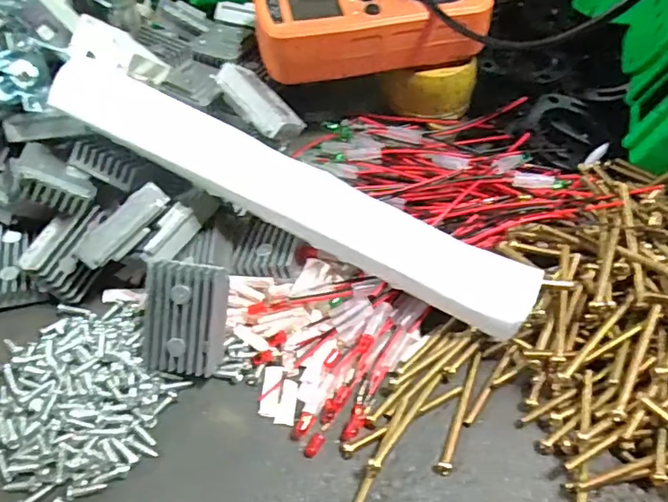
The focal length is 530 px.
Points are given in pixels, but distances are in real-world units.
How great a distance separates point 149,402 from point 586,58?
0.32m

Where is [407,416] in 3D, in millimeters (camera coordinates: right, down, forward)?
(30, 67, 217)

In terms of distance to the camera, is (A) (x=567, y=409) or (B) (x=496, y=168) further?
(B) (x=496, y=168)

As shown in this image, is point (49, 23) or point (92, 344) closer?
point (92, 344)

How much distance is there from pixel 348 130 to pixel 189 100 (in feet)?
0.29

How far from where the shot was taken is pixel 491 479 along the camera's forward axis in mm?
207

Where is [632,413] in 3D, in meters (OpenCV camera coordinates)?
(0.112, 0.061, 0.200)

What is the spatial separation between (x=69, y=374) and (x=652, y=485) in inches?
9.42

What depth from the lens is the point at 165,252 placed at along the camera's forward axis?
9.64 inches

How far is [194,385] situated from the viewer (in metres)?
0.23

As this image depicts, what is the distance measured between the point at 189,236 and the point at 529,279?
154mm

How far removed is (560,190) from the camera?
263 mm

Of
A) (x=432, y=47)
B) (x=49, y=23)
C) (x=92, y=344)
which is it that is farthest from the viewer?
(x=432, y=47)

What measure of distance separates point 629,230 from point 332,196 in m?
0.13

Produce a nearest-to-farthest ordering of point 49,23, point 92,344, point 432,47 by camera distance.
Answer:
point 92,344 → point 49,23 → point 432,47

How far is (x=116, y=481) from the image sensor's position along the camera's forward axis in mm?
209

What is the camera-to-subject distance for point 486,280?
0.23 m

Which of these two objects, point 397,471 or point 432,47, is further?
point 432,47

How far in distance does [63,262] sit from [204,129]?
93mm

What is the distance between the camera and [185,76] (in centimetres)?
29.9

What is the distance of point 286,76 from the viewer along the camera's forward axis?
11.65 inches

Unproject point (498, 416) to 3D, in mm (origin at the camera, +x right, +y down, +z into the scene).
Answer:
(69, 69, 223)

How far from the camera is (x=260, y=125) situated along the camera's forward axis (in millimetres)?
275
